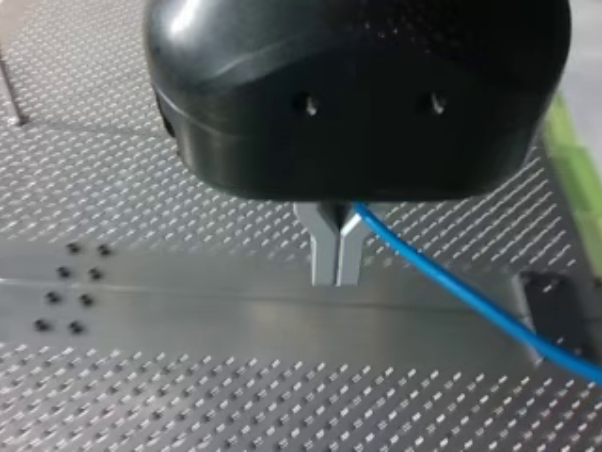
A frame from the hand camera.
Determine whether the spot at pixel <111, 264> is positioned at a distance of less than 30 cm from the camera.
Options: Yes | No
No
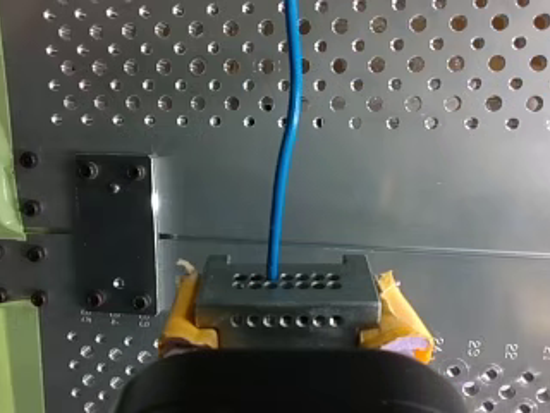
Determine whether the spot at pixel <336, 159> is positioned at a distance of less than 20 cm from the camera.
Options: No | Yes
No
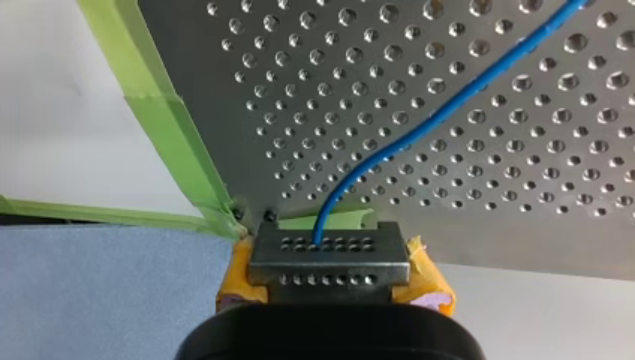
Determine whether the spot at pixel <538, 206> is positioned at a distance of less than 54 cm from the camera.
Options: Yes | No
Yes
